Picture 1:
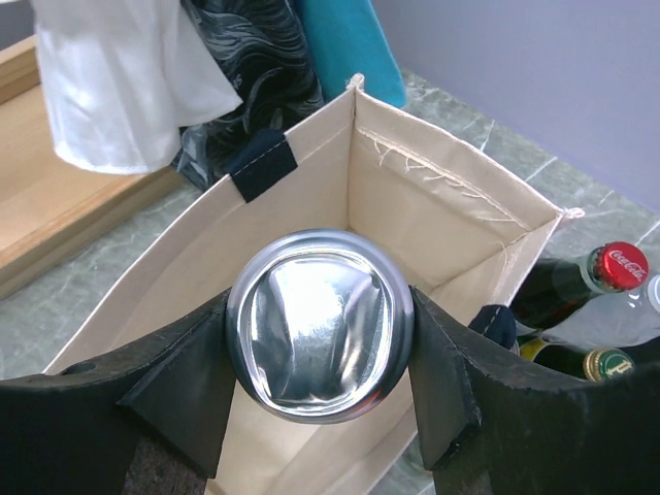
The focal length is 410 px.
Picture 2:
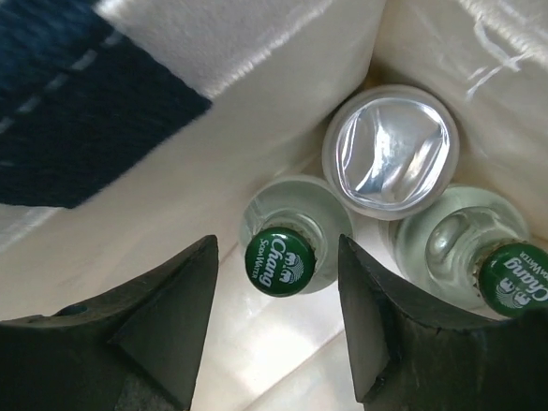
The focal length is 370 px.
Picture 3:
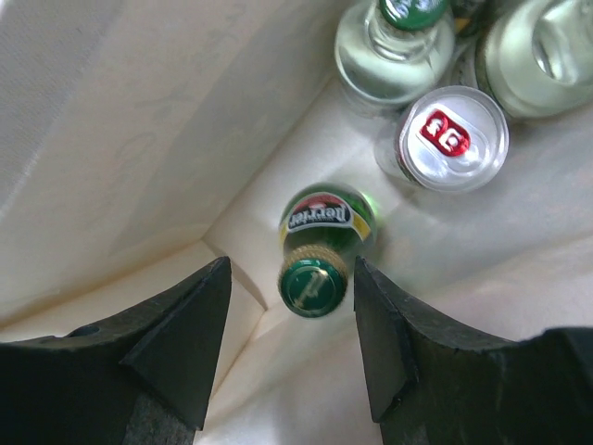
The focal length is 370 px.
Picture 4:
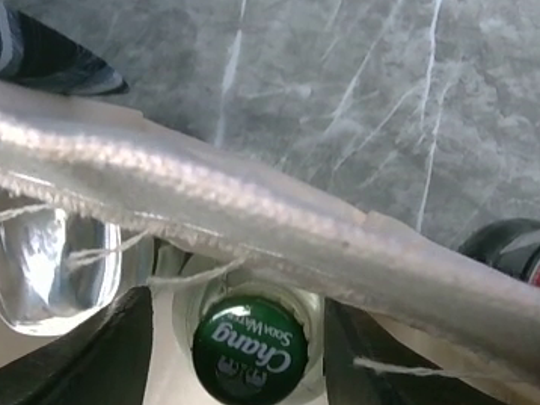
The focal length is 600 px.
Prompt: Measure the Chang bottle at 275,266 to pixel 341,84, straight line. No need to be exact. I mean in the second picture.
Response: The actual distance between the Chang bottle at 275,266 and pixel 341,84 is close to 69 mm.

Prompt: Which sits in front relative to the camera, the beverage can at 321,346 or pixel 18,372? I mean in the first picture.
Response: Between pixel 18,372 and the beverage can at 321,346, the nearer to the camera turns out to be the beverage can at 321,346.

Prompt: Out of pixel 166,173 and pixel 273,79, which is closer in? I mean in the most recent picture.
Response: Between pixel 166,173 and pixel 273,79, the one that comes first in depth is pixel 166,173.

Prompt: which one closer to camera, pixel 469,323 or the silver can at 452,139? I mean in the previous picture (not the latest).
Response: When pixel 469,323 and the silver can at 452,139 are compared by distance to the camera, the closer is pixel 469,323.

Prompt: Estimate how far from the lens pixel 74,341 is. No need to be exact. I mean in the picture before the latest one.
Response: The image puts pixel 74,341 at a depth of 63 mm.

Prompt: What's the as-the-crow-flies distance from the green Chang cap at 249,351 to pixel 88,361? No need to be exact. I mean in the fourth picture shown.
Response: From the green Chang cap at 249,351 to pixel 88,361 it is 47 mm.

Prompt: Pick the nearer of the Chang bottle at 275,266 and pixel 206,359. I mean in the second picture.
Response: When the Chang bottle at 275,266 and pixel 206,359 are compared by distance to the camera, the closer is the Chang bottle at 275,266.

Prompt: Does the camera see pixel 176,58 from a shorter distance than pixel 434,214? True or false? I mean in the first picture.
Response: True

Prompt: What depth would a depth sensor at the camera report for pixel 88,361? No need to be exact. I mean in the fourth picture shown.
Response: Pixel 88,361 sits 95 mm from the camera.

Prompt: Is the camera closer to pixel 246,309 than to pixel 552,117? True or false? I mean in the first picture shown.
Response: True

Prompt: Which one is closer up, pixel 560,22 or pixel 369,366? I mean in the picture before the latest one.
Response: Of the two, pixel 560,22 and pixel 369,366, the one nearest the camera is pixel 369,366.

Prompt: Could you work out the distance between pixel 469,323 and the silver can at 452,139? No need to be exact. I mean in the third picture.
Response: Going straight from pixel 469,323 to the silver can at 452,139 covers 93 mm.

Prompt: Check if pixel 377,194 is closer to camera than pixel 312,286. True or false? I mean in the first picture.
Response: False

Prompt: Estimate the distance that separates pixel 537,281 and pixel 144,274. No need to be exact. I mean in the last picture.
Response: Pixel 537,281 and pixel 144,274 sit about 120 mm from each other.

